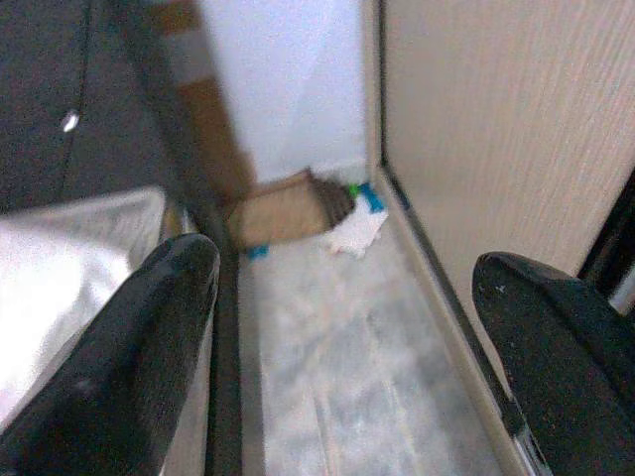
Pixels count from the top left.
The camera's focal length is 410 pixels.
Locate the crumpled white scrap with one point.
column 356, row 233
